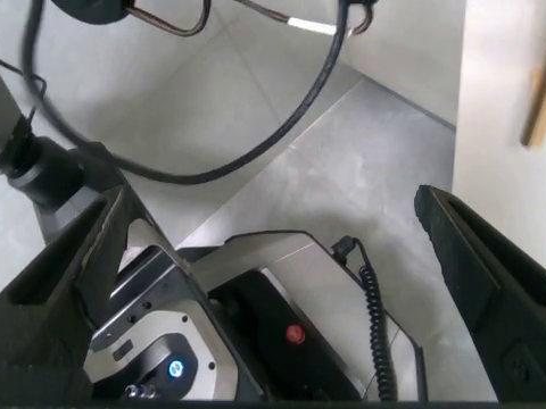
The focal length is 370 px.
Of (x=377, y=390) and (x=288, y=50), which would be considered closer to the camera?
(x=377, y=390)

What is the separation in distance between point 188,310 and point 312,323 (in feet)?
0.758

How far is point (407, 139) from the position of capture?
2.759ft

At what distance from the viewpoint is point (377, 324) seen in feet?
1.849

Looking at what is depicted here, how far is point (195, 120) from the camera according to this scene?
771 millimetres

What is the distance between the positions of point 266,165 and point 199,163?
197mm

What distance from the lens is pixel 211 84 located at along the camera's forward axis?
0.737 meters

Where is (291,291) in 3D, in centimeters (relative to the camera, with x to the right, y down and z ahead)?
(3.0, 14.2, 60.9)

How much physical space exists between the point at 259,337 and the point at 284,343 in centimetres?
4.1

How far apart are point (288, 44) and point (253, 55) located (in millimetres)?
85

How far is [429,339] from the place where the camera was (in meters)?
0.705

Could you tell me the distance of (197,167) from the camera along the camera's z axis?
85.3 cm

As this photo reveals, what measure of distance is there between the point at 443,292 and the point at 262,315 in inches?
14.47

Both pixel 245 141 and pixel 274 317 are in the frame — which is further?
pixel 245 141

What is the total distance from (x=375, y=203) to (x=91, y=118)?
23.68 inches

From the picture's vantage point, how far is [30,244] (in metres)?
0.685

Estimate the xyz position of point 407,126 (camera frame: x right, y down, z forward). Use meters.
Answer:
(0.302, -0.175, 0.850)

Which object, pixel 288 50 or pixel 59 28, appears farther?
pixel 288 50

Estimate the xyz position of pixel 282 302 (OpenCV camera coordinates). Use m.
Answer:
(0.015, 0.156, 0.592)

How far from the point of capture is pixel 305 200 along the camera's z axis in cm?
90.1

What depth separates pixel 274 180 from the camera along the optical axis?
0.962 metres
